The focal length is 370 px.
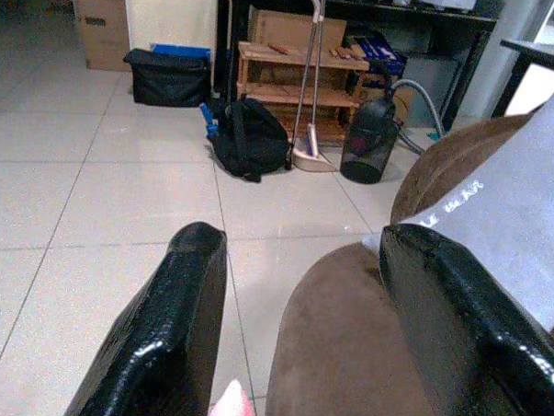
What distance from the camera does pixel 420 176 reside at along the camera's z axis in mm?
653

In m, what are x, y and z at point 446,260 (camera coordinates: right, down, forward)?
(0.033, 0.010, 0.072)

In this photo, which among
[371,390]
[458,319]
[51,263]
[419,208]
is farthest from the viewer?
[51,263]

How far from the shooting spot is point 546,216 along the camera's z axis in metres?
0.449

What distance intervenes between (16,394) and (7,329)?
0.177 m

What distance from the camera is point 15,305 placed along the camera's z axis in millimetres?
939

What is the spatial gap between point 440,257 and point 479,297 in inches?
0.46

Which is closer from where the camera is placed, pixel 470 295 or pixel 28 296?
pixel 470 295

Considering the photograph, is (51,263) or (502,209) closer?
(502,209)

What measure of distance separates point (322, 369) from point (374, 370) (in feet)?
0.213

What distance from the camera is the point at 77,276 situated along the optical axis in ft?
3.399

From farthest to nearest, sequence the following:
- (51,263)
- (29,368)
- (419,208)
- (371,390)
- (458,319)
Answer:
(51,263)
(29,368)
(419,208)
(371,390)
(458,319)

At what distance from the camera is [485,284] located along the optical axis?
0.218 feet

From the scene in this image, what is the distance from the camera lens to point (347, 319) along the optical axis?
1.749ft

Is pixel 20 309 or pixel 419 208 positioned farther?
pixel 20 309

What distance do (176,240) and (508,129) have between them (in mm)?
675

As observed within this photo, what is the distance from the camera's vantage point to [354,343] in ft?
1.629

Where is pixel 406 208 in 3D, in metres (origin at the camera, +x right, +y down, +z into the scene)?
(0.231, 0.001, 0.665)

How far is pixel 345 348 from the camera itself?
1.614 feet

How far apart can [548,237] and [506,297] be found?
1.548 feet

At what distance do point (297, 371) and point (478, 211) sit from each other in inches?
12.59

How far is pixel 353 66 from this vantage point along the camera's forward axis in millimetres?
1622

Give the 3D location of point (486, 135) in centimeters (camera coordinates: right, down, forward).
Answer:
(34.8, -12.0, 61.8)
